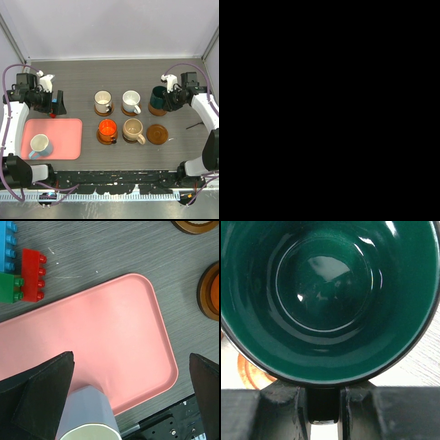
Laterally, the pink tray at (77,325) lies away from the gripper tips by 0.085 m left.
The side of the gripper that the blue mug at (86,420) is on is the left.
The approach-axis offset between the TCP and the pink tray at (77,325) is 0.121 m.
